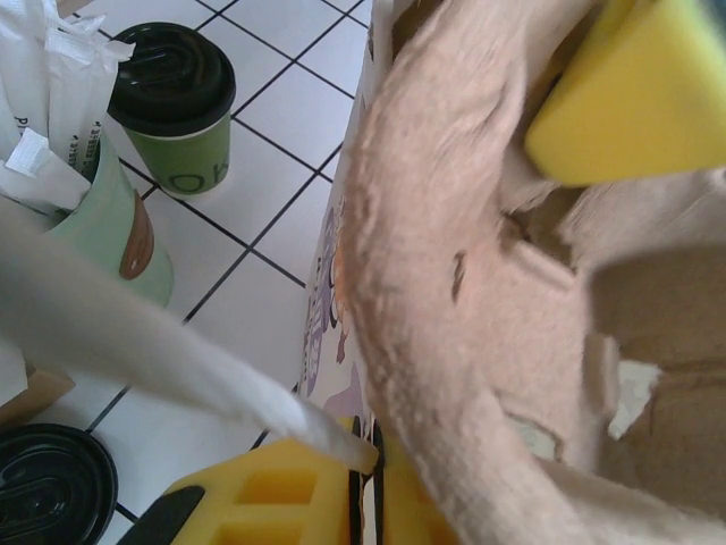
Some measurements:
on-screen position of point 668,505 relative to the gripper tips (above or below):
Below
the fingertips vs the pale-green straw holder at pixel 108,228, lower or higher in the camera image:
Lower
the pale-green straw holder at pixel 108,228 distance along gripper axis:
5.9 inches
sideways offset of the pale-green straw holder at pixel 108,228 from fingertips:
Left: 5.3 inches
